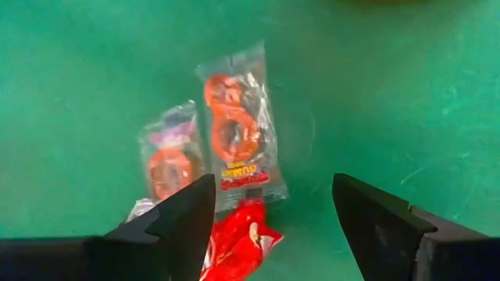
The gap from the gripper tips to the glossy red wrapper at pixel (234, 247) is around 0.034 meters.
